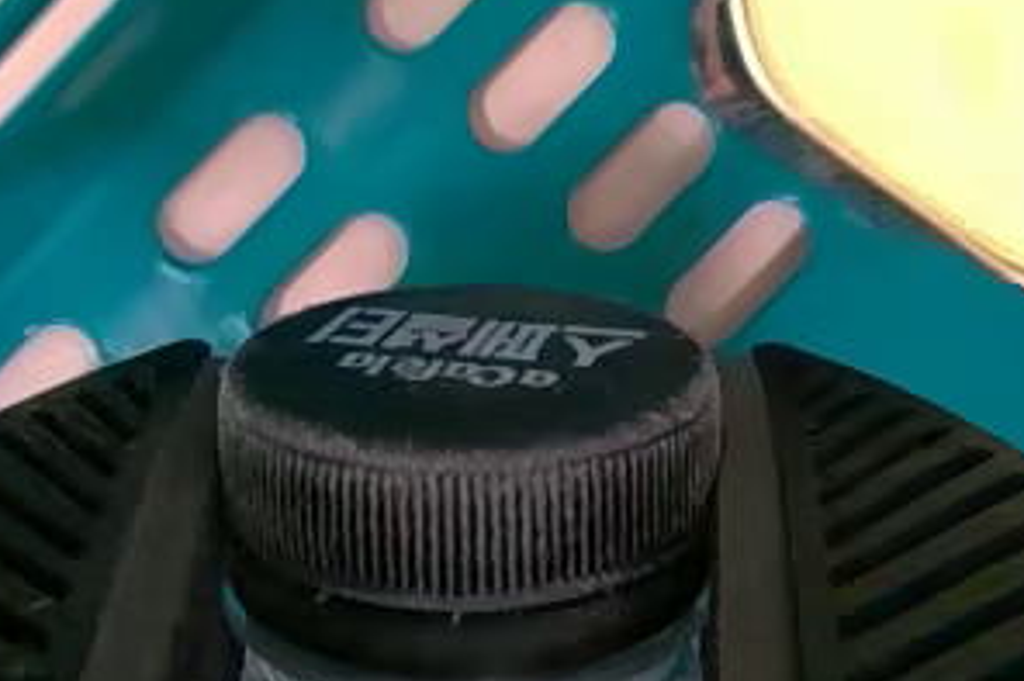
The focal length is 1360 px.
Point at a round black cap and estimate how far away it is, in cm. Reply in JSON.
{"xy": [465, 471], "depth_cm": 9.7}
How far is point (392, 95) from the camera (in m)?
0.170
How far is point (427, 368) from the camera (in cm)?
11.1
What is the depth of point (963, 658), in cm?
8.4
